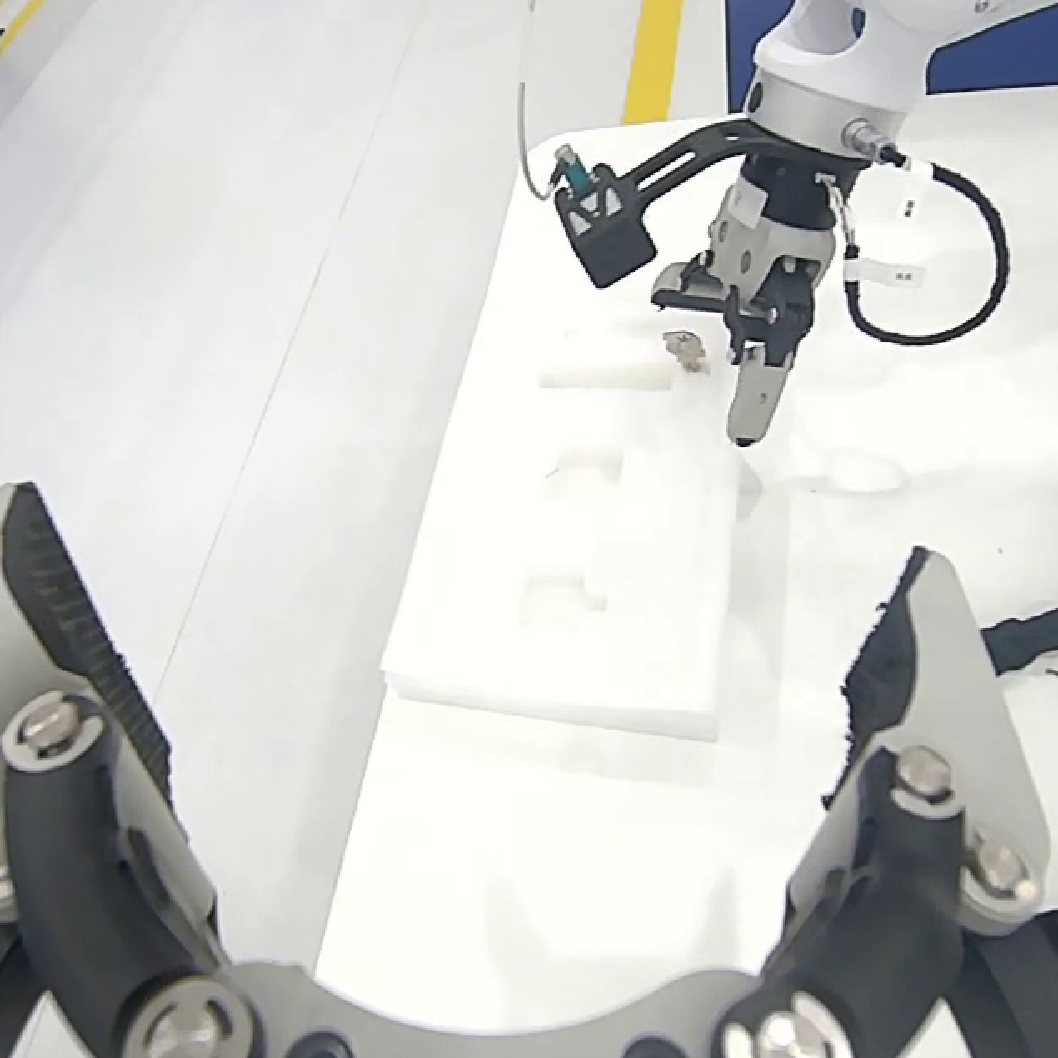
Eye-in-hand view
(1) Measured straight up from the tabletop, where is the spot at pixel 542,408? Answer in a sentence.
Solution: Relative to the tabletop, the height of the spot at pixel 542,408 is 0.026 meters.
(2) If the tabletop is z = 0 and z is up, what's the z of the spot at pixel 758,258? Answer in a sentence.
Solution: Measured up from the tabletop, the spot at pixel 758,258 is at 0.165 meters.
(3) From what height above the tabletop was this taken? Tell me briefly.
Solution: The lens's height over the tabletop is 0.462 meters.
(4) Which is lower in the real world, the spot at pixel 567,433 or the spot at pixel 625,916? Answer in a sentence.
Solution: Of the spot at pixel 567,433 and the spot at pixel 625,916, the spot at pixel 625,916 is lower.
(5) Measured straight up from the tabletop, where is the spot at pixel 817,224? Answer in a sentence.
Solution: Relative to the tabletop, the height of the spot at pixel 817,224 is 0.176 meters.
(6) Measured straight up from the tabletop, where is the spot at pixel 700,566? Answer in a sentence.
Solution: Measured up from the tabletop, the spot at pixel 700,566 is at 0.032 meters.
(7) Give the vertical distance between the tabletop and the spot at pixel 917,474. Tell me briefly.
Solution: The spot at pixel 917,474 is 0.000 meters above the tabletop.
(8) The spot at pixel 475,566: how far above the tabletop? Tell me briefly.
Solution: The spot at pixel 475,566 is 0.030 meters above the tabletop.
